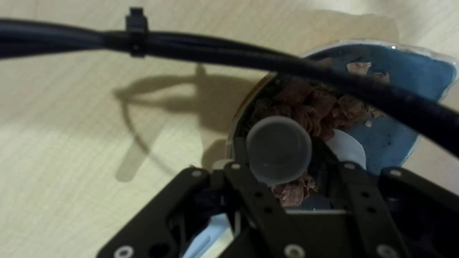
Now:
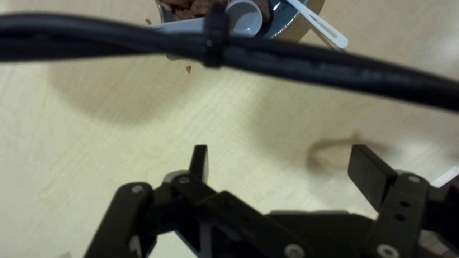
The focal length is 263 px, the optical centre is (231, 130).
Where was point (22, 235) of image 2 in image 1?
out of view
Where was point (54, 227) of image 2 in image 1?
out of view
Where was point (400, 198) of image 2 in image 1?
on the gripper
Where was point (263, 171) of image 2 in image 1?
out of view
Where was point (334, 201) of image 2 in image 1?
out of view
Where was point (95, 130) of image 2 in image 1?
out of view
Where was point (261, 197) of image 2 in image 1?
out of view
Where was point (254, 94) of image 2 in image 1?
hidden
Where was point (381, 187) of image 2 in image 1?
on the gripper
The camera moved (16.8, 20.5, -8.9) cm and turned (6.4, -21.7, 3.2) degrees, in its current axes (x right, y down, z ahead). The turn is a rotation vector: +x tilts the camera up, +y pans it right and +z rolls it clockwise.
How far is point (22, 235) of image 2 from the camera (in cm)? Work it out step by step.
Same point in image 1: out of view, so can't triangulate
Depth by eye ≈ 55.5 cm
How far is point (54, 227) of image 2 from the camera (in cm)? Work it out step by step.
Same point in image 1: out of view, so can't triangulate
Depth by eye ≈ 53.1 cm
